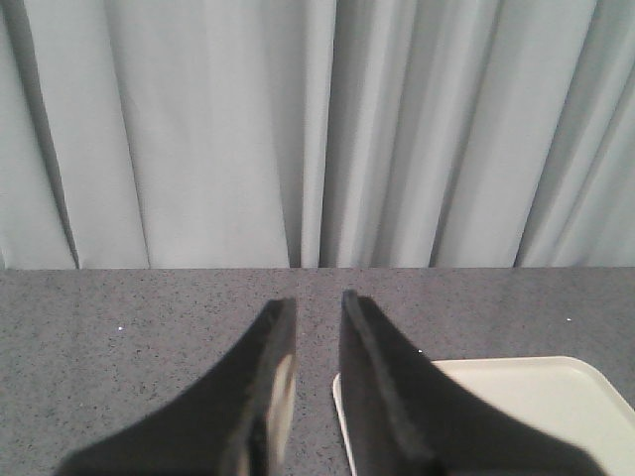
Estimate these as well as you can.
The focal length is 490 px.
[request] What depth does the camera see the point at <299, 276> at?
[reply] Maybe 679 mm.
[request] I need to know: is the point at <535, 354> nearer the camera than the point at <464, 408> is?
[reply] no
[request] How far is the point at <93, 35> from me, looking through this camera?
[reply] Its depth is about 512 mm.
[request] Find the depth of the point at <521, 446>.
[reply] About 60 mm.
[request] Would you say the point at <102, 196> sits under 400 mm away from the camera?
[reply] no
